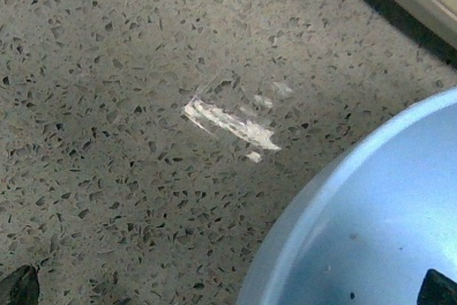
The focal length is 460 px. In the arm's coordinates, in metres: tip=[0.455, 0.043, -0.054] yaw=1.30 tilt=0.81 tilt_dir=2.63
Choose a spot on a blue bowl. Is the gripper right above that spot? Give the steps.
Blue bowl: pixel (444, 191)
Going straight down, the gripper lands at: (228, 284)
Offset right in the image ≈ 0.069 m
Offset up in the image ≈ 0.029 m
Image right, in the arm's axes = (cos(yaw), sin(yaw)) = (cos(1.30), sin(1.30)) = (0.267, 0.964)
Image up, in the arm's axes = (-sin(yaw), cos(yaw)) = (-0.964, 0.267)
Move = offset right * image right + offset up * image up = 0.069 * (0.267, 0.964) + 0.029 * (-0.964, 0.267) = (-0.010, 0.074) m
New position = tip + move = (0.455, 0.043) + (-0.010, 0.074) = (0.445, 0.117) m
Length of the move = sqrt((-0.010)^2 + 0.074^2) = 0.075 m
Lined up (within 0.02 m)? 0.075 >= 0.02, so no
